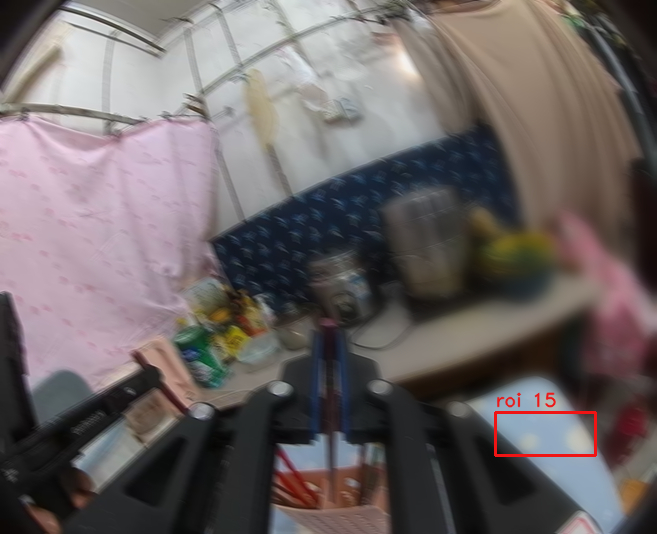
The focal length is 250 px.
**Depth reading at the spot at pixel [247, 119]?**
1095mm

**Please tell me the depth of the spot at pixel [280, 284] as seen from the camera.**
1248mm

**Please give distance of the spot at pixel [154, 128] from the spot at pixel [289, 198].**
760mm

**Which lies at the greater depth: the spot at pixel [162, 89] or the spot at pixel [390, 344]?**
the spot at pixel [162, 89]

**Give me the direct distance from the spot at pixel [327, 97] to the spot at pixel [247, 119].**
426mm

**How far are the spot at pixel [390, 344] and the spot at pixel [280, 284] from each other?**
707mm

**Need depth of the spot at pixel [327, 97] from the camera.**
1016mm

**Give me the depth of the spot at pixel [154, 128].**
814mm

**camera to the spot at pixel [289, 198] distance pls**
1071mm

